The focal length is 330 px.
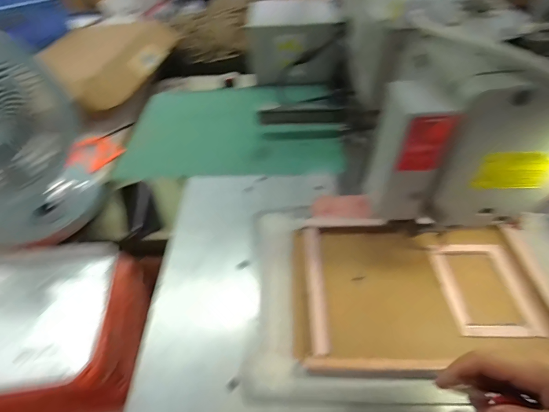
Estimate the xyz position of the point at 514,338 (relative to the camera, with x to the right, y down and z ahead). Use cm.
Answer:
(26.4, 14.5, 36.7)

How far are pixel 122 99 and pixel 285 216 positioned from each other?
1.660 ft

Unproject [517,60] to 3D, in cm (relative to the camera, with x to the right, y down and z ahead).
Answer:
(17.6, -10.6, 24.2)

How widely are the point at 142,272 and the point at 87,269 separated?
0.081m

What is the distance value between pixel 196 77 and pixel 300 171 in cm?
55.4

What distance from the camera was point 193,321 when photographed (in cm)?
39.7

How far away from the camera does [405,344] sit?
370 millimetres

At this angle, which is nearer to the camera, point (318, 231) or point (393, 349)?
point (393, 349)

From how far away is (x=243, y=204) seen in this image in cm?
51.9

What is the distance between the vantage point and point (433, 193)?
1.038 ft

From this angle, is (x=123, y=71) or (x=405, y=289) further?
(x=123, y=71)

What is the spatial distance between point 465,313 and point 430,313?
4.0cm

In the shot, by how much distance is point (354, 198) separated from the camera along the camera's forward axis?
49.2 centimetres

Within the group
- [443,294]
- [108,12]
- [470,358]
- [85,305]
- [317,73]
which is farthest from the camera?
[108,12]

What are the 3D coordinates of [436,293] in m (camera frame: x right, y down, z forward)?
(0.198, 0.107, 0.409)

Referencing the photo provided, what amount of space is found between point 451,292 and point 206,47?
0.923 m

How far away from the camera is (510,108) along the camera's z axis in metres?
0.252

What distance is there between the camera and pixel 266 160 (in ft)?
2.124

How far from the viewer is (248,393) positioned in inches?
13.21

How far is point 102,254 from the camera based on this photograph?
46.4 cm

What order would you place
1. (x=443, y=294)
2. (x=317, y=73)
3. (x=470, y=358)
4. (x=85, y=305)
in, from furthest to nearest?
(x=317, y=73) > (x=85, y=305) > (x=443, y=294) > (x=470, y=358)

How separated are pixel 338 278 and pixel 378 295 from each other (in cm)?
5.1
